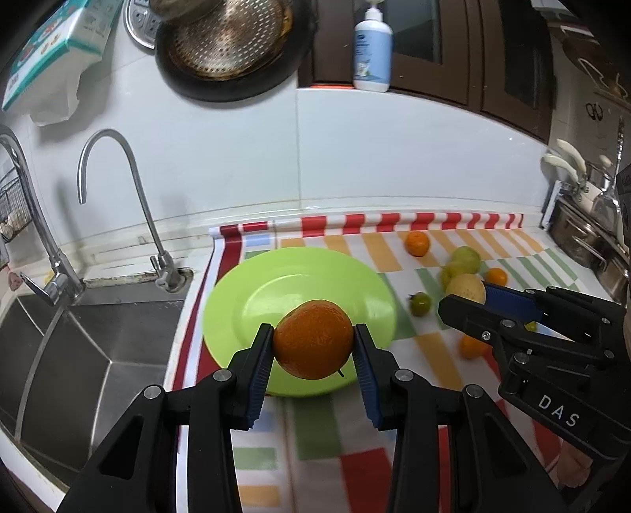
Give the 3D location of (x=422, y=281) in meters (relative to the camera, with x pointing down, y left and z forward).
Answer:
(0.020, -0.159, 0.324)

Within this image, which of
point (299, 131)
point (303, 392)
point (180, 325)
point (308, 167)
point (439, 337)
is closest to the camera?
point (303, 392)

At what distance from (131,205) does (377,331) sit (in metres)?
0.45

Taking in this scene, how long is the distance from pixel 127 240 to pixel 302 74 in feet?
1.45

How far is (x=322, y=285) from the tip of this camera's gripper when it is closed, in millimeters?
185

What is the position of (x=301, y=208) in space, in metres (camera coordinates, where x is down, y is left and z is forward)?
(-0.102, 0.020, 0.406)

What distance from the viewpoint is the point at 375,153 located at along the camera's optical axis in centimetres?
35.8

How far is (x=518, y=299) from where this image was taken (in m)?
0.11

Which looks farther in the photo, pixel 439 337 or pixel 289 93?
pixel 289 93

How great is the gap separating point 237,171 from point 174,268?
182 mm

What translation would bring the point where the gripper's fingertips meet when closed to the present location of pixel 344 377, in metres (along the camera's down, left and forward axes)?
(0.064, -0.029, 0.072)

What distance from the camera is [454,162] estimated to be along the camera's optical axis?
0.38m

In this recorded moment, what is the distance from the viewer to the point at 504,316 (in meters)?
0.09

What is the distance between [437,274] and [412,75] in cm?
37.5

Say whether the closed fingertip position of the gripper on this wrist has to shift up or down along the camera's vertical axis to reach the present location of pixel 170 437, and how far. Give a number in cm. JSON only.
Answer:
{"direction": "down", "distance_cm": 2.2}

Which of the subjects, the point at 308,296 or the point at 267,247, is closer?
the point at 308,296

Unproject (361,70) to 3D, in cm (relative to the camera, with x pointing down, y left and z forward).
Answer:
(-31.0, -7.7, 28.0)

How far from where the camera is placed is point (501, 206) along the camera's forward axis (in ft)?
1.46

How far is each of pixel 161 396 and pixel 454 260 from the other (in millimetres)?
373

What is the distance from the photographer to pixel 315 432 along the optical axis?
0.17 metres

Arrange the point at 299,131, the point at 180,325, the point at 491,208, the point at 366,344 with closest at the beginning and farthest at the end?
the point at 366,344 < the point at 180,325 < the point at 299,131 < the point at 491,208

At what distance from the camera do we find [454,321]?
0.402 feet

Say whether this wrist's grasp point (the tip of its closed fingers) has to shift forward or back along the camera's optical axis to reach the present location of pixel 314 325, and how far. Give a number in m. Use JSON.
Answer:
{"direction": "back", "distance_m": 0.026}

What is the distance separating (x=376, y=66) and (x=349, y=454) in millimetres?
487

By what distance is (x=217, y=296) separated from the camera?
282 millimetres

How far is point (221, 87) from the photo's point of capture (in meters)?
0.24

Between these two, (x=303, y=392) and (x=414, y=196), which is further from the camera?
(x=414, y=196)
